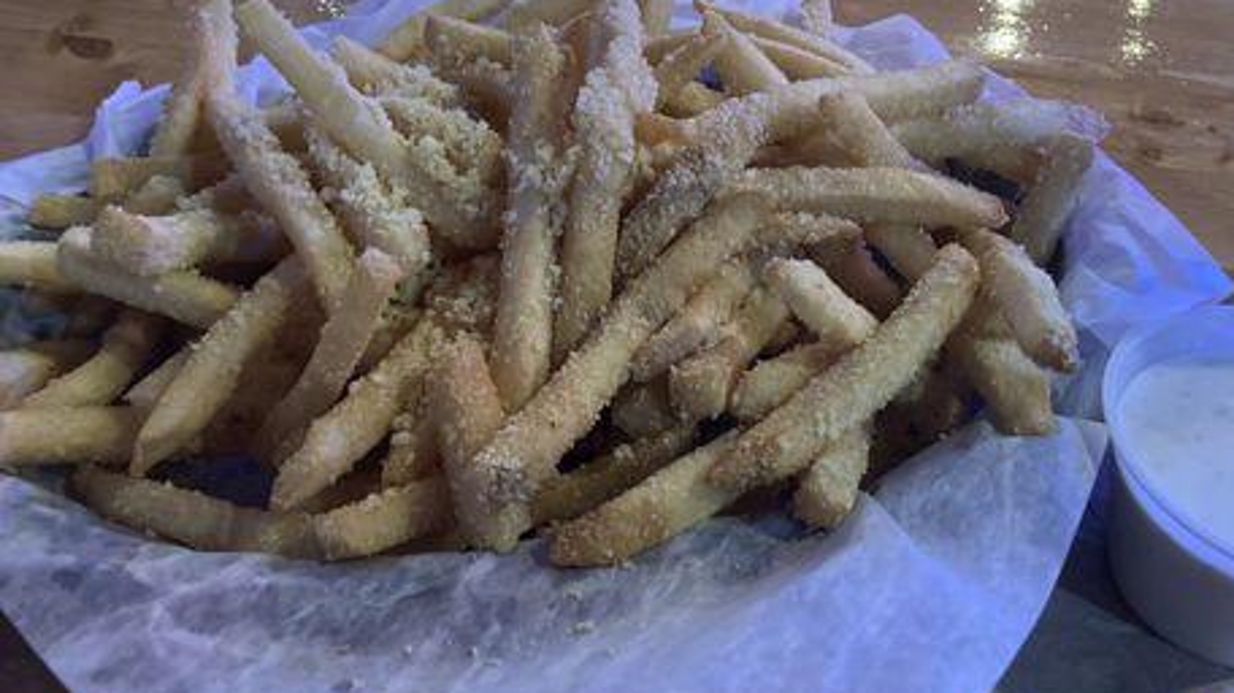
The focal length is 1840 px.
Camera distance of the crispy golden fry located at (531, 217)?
About 34.2 cm.

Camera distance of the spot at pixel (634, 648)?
About 30.9 cm.

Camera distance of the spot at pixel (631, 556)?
About 32.0 cm.

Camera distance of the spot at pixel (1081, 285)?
About 36.6 cm.

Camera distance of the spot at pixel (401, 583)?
About 31.8 cm.

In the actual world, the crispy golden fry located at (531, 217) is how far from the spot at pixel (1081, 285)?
Estimated: 11.0 cm.

